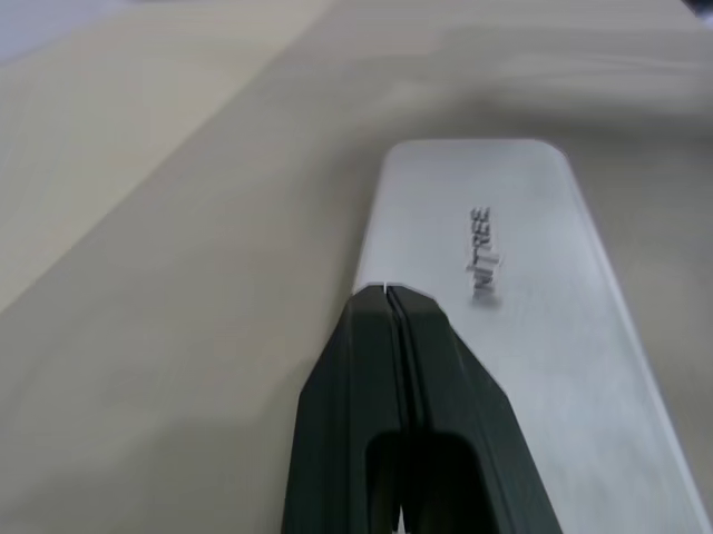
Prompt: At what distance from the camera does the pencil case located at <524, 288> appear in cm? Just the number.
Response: 12.0

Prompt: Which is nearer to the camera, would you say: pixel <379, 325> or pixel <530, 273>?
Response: pixel <379, 325>

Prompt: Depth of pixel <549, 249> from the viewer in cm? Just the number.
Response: 13.1

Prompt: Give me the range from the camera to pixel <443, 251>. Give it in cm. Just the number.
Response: 13.0

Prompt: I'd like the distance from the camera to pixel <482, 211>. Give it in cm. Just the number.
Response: 14.2

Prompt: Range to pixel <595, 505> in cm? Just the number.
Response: 8.3

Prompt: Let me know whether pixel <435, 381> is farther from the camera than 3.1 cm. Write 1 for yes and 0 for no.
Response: 1

